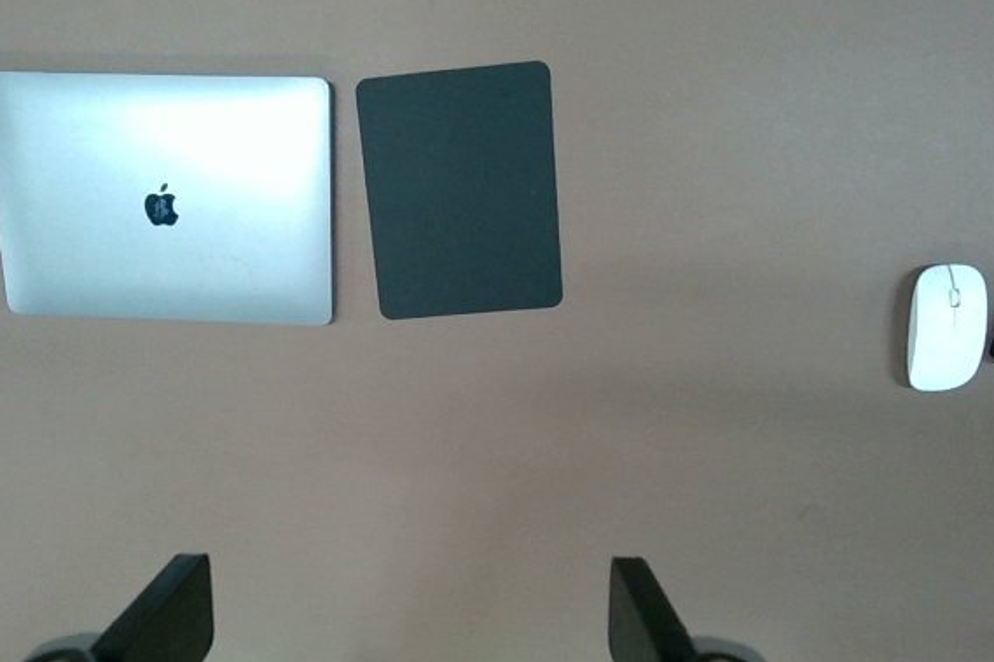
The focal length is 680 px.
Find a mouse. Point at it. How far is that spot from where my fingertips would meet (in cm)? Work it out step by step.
Where the fingertips would meet: pixel (410, 591), depth ≈ 16.4 cm
Mouse: pixel (949, 327), depth ≈ 57.1 cm
Forward = object depth - fingertip depth = 57.1 - 16.4 = 40.7 cm
Right of the fingertips ≈ 43.3 cm
Down from the fingertips ≈ -6.9 cm
Total distance = √(forward² + right² + down²) = √(40.7² + 43.3² + (-6.9)²) = 59.8 cm
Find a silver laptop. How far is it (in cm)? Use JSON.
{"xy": [159, 198], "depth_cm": 59.4}
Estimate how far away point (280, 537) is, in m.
0.673
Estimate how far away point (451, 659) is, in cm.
69.5
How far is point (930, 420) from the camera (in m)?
0.614
